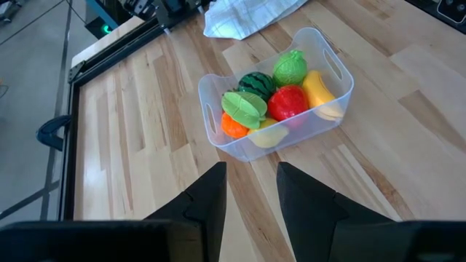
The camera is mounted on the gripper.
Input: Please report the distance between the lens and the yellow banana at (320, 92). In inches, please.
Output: 12.9 inches from the camera.
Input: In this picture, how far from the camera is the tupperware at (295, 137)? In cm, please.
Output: It's about 33.2 centimetres away.
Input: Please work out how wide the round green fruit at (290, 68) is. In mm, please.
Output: About 50 millimetres, judging by the image.
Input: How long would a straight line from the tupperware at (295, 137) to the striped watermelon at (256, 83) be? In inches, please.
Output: Around 3.8 inches.
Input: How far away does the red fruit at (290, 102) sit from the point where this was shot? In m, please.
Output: I'd estimate 0.322 metres.
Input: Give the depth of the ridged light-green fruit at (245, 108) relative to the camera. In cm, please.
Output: Around 31.9 centimetres.
